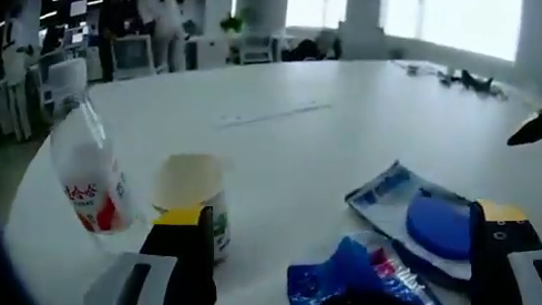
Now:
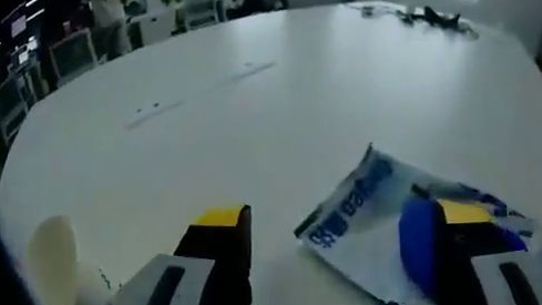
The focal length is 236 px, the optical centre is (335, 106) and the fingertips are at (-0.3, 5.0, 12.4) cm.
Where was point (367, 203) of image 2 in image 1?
[391, 191]
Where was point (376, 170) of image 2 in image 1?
[399, 175]
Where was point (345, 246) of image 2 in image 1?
[374, 210]
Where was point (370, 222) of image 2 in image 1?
[391, 201]
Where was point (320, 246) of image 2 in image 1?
[360, 207]
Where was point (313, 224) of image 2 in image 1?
[356, 194]
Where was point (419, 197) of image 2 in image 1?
[423, 195]
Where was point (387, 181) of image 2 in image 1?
[405, 182]
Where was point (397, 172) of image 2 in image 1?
[412, 179]
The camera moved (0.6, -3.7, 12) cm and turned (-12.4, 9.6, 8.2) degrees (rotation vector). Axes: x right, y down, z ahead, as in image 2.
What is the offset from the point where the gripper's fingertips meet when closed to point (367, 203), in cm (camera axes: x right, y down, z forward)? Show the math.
Match in image 1: (391, 191)
Lens distortion: small
Without the rotation = (391, 191) rotated by (12.4, -9.6, -8.2) degrees = (356, 130)
Shift in y = 130 − 203 = -73 px
Pixels from centre = 130 − 106 = 24 px
Depth = (focal length × move down − pixels from centre × move ahead) ÷ shift = (236 × (-3.7) − 24 × 12) ÷ (-73) = (-873.2 − 288) ÷ (-73) = -1161.2 ÷ (-73) = 15.9 cm
Right of the camera ≈ 2.3 cm
Down from the camera ≈ 7.0 cm
Offset = (right, down, depth) − fingertips = (2.3, 7.0, 15.9) − (-0.3, 5.0, 12.4) = (2.6, 2.0, 3.5) cm
Between the fingers? no
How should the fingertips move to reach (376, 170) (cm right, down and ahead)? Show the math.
Match in image 1: (399, 175)
Lens distortion: small
Without the rotation = (399, 175) rotated by (12.4, -9.6, -8.2) degrees = (362, 114)
Shift in y = 114 − 170 = -56 px
Pixels from centre = 114 − 106 = 8 px
Depth = (focal length × move down − pixels from centre × move ahead) ÷ shift = (236 × (-3.7) − 8 × 12) ÷ (-56) = (-873.2 − 96) ÷ (-56) = -969.2 ÷ (-56) = 17.3 cm
Right of the camera = (x − centre x) × depth ÷ focal length = (376 − 335) × 17.3 ÷ 236 = 3.0 cm
Down from the camera = (y − centre y) × depth ÷ focal length = (170 − 106) × 17.3 ÷ 236 = 4.7 cm
Offset = (right, down, depth) − fingertips = (3.0, 4.7, 17.3) − (-0.3, 5.0, 12.4) = (3.3, -0.3, 4.9) cm
Between the fingers? no
